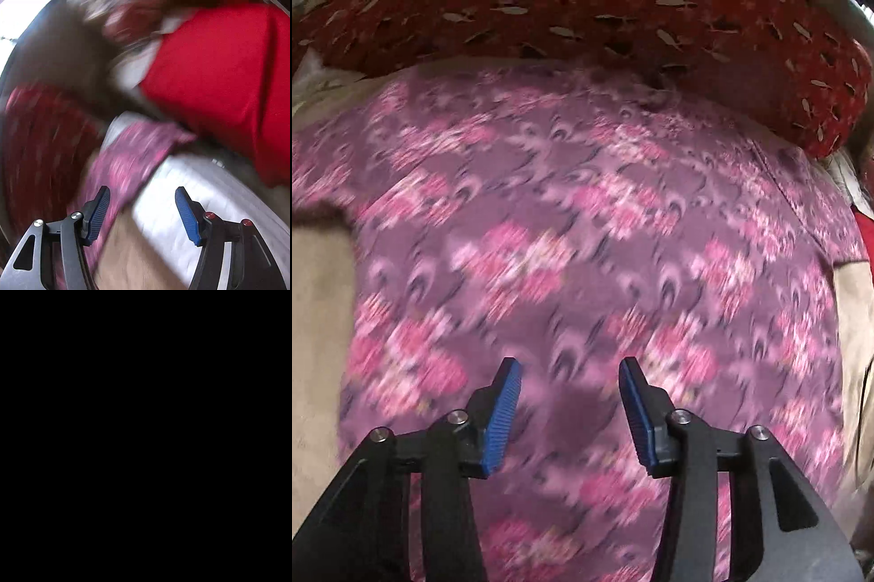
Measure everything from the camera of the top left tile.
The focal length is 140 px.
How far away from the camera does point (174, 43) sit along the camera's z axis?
229 mm

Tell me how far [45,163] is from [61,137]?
0.10 metres

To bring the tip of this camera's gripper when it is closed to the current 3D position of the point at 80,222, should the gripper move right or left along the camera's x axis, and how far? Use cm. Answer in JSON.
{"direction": "left", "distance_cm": 3.4}

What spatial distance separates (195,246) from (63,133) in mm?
389

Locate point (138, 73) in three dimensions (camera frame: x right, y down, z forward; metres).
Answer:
(-0.013, -0.178, 0.310)

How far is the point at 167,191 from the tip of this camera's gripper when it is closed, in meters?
0.03

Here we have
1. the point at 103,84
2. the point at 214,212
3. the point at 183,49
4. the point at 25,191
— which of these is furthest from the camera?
the point at 103,84

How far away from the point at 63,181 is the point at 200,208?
0.45 metres

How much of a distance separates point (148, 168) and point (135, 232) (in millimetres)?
78

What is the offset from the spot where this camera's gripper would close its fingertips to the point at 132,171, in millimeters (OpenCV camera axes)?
(-12, -6, 50)

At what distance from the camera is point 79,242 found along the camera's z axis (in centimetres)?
4.9

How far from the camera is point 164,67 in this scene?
0.789 ft

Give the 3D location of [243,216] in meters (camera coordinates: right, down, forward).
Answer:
(0.081, 0.056, 0.078)

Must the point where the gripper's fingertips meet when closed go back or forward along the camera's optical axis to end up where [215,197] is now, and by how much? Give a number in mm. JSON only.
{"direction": "back", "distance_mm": 21}

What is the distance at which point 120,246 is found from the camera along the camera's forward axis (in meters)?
0.14

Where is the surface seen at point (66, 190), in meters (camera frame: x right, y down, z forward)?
(-0.275, 0.157, 0.403)

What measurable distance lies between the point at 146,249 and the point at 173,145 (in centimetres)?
12.5

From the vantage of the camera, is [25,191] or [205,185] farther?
[25,191]

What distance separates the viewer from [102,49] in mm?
465

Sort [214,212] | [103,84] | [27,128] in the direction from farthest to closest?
[103,84] → [27,128] → [214,212]

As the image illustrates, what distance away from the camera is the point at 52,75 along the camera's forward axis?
0.37m

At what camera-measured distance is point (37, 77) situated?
332 millimetres

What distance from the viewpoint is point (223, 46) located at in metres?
0.14

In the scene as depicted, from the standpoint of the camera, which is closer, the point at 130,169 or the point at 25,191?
the point at 130,169

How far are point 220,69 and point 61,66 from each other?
543 millimetres

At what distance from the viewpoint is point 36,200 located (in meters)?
0.35

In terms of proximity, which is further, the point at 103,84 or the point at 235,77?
the point at 103,84
